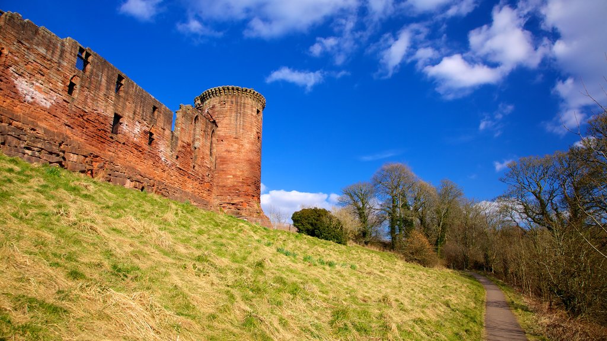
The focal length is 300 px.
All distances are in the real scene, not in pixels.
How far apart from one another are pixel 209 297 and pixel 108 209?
526 centimetres

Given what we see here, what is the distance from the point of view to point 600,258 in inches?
433

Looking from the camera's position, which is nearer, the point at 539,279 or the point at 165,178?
the point at 539,279

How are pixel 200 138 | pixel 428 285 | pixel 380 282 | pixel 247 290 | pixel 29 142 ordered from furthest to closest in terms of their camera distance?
pixel 200 138, pixel 428 285, pixel 380 282, pixel 29 142, pixel 247 290

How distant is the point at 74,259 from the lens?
5.65 meters

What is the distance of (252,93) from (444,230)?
2842cm

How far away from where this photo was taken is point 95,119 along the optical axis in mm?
13492

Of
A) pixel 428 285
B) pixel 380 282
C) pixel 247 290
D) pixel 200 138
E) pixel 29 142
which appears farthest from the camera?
pixel 200 138

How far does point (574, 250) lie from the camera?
11.8 meters

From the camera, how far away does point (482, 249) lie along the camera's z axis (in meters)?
36.7

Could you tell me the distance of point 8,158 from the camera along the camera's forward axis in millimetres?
9367

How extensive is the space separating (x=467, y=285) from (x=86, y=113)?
22.8 m

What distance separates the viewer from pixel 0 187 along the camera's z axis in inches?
288

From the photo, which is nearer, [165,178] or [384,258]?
[165,178]

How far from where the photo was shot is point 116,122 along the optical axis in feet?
49.0

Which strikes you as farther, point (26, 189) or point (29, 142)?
point (29, 142)

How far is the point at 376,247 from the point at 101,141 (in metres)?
27.9

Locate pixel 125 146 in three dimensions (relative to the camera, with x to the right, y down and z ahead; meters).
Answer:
(-8.86, -1.19, 15.15)

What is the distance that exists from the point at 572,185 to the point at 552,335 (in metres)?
13.0

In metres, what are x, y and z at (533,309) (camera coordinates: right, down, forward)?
(9.69, 5.89, 12.84)

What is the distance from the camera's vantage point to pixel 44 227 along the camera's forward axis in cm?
644

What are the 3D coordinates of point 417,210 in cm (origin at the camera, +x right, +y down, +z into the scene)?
(1399, 493, 3753)

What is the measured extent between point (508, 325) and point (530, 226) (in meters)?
7.79
